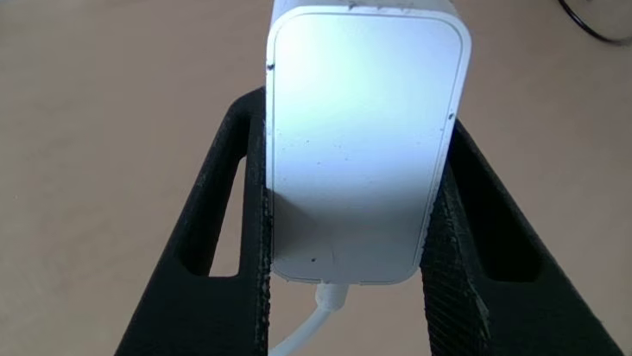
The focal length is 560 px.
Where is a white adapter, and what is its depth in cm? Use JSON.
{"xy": [368, 45], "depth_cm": 8.8}
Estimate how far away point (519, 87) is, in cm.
56.1
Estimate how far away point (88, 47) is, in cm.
40.0
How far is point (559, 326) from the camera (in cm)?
7.4
